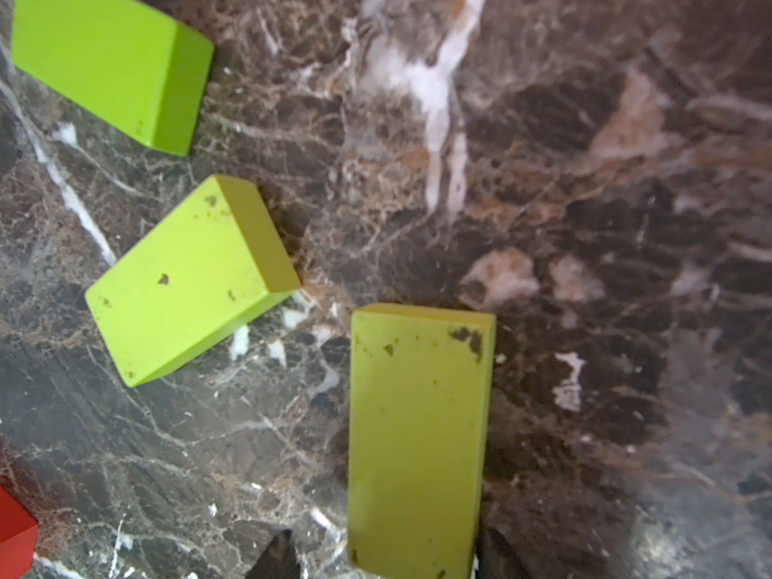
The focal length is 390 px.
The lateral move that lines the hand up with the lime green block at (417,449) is 0.3 inches to the right.
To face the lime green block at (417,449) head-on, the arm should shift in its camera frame up.
